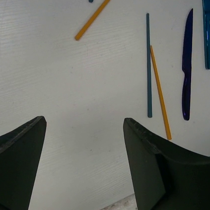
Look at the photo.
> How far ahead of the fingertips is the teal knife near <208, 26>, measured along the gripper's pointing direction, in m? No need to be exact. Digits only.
0.27
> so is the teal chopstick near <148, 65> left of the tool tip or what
No
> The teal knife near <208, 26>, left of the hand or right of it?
right
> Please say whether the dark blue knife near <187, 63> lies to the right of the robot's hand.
Yes
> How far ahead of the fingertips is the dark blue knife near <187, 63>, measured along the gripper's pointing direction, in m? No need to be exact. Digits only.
0.21
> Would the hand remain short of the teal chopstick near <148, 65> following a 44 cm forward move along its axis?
No
